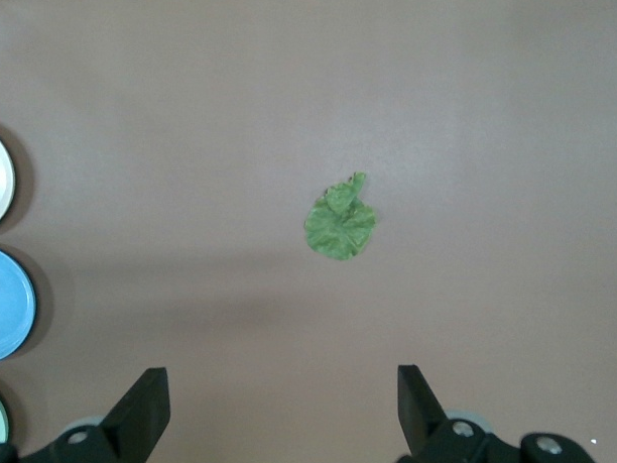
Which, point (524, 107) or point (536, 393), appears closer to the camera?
point (524, 107)

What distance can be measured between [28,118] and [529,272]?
848 millimetres

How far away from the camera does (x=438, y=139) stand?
61.5cm

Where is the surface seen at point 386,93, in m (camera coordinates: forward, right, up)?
(0.610, 0.123, 0.217)

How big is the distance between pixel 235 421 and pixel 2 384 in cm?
39.9

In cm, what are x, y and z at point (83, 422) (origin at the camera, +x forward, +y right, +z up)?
(66.2, -38.5, -32.5)

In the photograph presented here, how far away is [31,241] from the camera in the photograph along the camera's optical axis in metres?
0.637

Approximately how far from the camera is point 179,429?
0.661 metres

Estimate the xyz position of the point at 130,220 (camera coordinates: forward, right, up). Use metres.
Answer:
(0.633, -0.289, 0.018)

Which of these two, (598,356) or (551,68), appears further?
(598,356)

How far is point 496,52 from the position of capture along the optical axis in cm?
60.2

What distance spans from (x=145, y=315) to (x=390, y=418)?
44.5 centimetres

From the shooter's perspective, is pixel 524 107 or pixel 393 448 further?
pixel 393 448

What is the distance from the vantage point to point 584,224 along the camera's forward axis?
624mm

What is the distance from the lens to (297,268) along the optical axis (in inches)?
25.06

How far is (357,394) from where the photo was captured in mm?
653

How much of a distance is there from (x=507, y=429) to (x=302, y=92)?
65.5 cm

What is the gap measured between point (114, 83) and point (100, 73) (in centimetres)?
2.7

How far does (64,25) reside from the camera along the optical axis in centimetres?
60.7

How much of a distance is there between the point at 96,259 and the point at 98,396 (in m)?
0.235

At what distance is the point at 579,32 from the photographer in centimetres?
59.7
